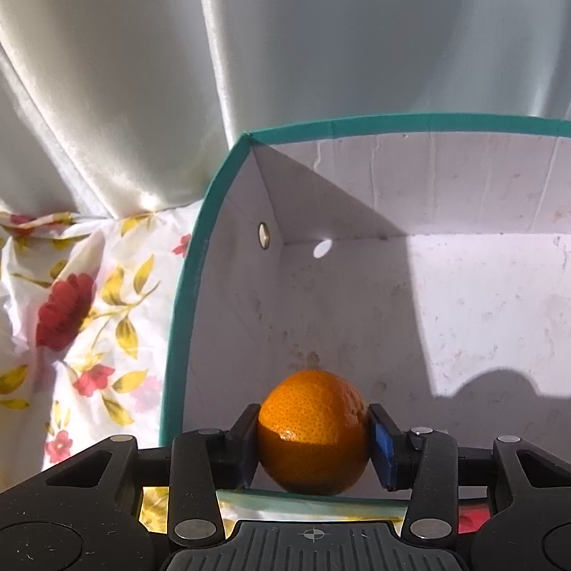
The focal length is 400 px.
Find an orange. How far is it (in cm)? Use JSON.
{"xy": [312, 421], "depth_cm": 11.6}
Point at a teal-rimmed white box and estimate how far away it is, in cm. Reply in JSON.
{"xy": [469, 267], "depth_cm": 27.7}
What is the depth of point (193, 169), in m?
0.34
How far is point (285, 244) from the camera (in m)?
0.31
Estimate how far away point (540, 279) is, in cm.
26.2
